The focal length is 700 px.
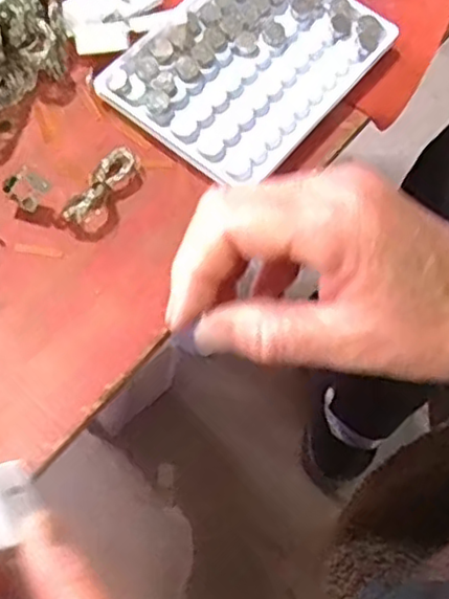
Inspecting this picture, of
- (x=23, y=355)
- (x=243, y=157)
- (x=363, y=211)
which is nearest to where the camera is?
(x=363, y=211)

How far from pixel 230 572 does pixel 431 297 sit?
0.620m

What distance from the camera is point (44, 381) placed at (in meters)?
0.288

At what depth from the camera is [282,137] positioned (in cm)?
33.8

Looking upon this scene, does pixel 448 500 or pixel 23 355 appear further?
pixel 448 500

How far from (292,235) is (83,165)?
5.34 inches

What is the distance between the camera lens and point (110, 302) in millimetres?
303

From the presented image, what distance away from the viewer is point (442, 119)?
1.042 metres

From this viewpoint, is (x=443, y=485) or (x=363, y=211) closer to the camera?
(x=363, y=211)

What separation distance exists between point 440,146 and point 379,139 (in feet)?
1.663

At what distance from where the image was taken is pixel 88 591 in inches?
8.54

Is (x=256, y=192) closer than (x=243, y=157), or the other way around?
(x=256, y=192)

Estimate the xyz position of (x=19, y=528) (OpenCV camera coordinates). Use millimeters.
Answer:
(-66, 74, 223)

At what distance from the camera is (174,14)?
34.9cm

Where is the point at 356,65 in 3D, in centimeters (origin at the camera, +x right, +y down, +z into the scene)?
(6.6, -11.8, 36.1)

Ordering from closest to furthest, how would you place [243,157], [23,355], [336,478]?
1. [23,355]
2. [243,157]
3. [336,478]

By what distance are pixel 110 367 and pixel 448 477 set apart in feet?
0.688

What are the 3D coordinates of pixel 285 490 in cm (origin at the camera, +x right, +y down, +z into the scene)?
(7.0, 22.0, 81.3)

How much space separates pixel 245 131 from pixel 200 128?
0.071ft

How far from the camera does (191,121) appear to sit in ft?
1.103

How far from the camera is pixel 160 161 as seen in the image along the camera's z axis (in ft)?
1.098

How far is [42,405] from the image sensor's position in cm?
28.4

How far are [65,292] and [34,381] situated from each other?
0.041 meters
